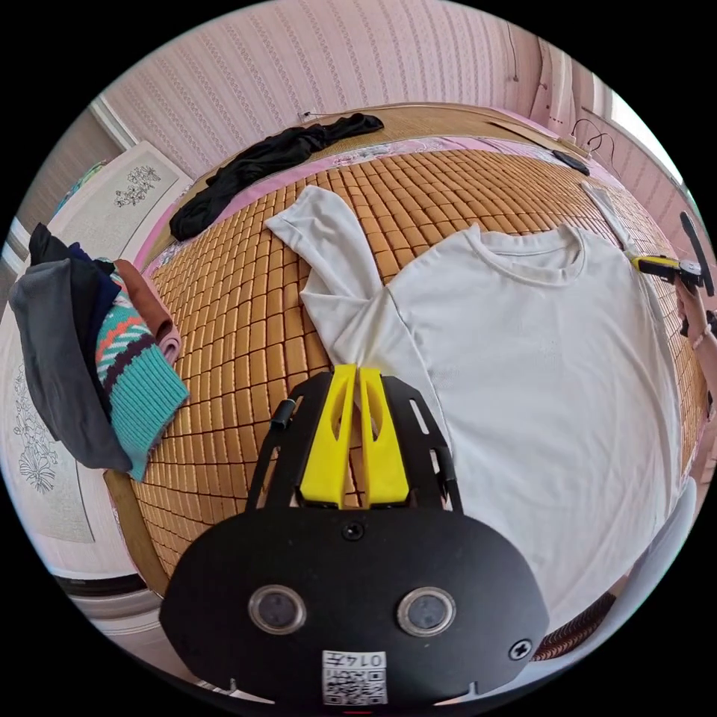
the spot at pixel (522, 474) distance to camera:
15.2 centimetres
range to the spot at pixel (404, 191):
29.3 centimetres
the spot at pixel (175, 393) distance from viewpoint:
23.3 centimetres
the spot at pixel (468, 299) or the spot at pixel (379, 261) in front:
the spot at pixel (468, 299)
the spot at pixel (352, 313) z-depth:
22.8 centimetres
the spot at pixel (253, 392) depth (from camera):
23.5 centimetres
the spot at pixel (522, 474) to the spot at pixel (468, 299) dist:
19.1 centimetres
